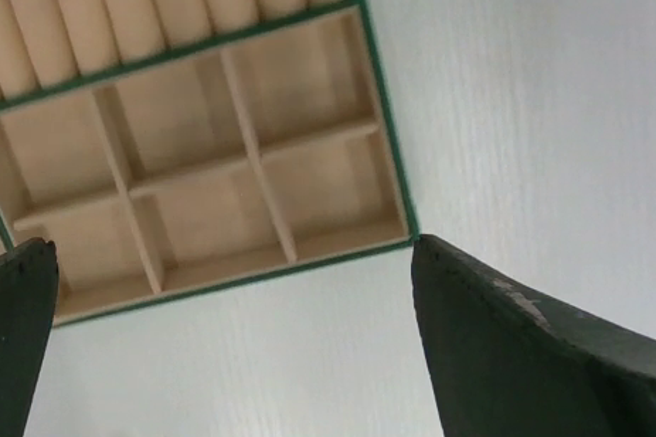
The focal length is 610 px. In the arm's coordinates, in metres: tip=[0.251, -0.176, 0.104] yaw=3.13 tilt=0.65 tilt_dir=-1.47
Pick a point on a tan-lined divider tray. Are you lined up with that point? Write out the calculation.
Tan-lined divider tray: pixel (197, 172)
Going straight down, the gripper lands at: (249, 181)
Offset right in the image: about -0.019 m
Offset up in the image: about 0.002 m
Image right, in the arm's axes = (cos(yaw), sin(yaw)) = (cos(3.13), sin(3.13)) = (-1.000, 0.012)
Image up, in the arm's axes = (-sin(yaw), cos(yaw)) = (-0.012, -1.000)
Move = offset right * image right + offset up * image up = -0.019 * (-1.000, 0.012) + 0.002 * (-0.012, -1.000) = (0.019, -0.002) m
Goal = tip + move = (0.251, -0.176) + (0.019, -0.002) = (0.270, -0.178) m
Distance to move = sqrt(0.019^2 + (-0.002)^2) = 0.019 m
Lined up (within 0.02 m)? 0.019 < 0.02, so yes
